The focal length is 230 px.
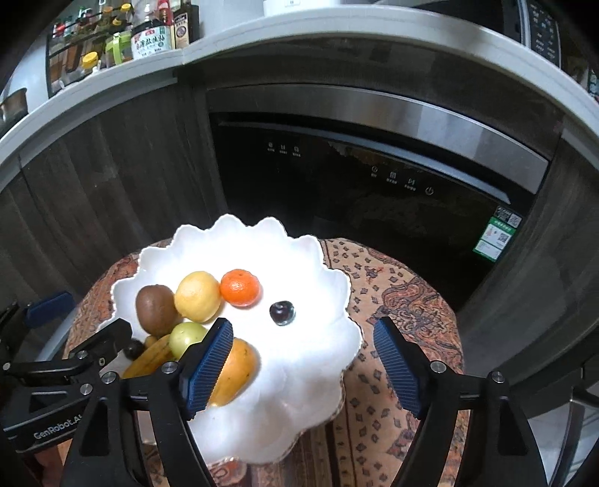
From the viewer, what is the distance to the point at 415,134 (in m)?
0.232

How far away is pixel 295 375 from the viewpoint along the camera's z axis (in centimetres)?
21.2

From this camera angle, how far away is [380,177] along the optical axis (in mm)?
304

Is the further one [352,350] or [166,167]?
[166,167]

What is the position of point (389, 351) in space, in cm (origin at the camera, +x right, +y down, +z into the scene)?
(3.9, 4.2, 9.3)

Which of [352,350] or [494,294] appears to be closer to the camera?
[352,350]

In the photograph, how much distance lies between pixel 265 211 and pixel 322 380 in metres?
0.404

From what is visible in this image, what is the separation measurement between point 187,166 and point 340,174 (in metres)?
0.364

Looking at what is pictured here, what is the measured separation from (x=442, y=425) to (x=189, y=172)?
0.591 metres

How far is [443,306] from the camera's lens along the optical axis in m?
0.269

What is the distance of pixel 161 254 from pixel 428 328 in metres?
0.357

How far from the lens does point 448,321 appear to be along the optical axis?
9.91 inches

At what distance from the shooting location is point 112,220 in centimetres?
35.0

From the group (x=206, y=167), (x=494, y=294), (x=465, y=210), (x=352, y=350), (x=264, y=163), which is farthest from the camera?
(x=206, y=167)

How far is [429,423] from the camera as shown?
47 millimetres

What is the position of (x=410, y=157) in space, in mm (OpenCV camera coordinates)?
(141, -132, 260)

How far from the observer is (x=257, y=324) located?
259 mm

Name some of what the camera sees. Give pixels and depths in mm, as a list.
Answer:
- mango (234,371): 189 mm
- white scalloped plate (330,277): 238 mm
- patterned cloth (393,300): 281 mm
- dark plum (283,313): 246 mm
